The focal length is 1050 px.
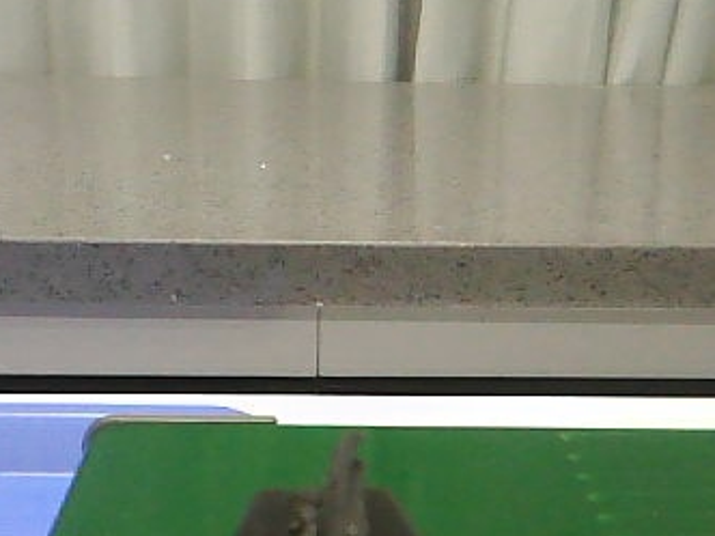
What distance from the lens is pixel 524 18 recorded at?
104.5 centimetres

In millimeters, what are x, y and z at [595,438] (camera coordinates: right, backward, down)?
(99, -442, 71)

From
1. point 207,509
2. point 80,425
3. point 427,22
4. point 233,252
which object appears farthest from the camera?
point 427,22

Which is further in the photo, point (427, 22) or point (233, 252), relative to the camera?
point (427, 22)

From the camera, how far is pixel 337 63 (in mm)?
1045

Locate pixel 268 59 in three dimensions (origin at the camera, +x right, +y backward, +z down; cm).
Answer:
(-8.7, -103.6, -20.3)

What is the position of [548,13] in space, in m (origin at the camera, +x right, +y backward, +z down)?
(0.184, -1.043, -0.245)

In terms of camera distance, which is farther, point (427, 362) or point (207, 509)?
point (427, 362)

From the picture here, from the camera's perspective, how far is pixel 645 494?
401 millimetres

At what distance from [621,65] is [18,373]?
697 millimetres

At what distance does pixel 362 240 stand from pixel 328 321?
0.178ft

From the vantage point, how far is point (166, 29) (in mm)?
1024

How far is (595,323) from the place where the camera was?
62.5 centimetres

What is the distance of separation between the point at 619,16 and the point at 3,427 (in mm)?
757

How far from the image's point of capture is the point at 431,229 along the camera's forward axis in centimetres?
62.2

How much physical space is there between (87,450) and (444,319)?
0.26m

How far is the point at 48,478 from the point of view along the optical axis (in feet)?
1.70

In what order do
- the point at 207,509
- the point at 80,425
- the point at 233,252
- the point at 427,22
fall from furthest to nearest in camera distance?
the point at 427,22 > the point at 233,252 > the point at 80,425 > the point at 207,509

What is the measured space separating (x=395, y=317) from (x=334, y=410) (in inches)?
2.56

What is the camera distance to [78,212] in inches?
25.09

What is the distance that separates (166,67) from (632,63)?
46.0 centimetres

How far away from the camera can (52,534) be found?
0.36 meters
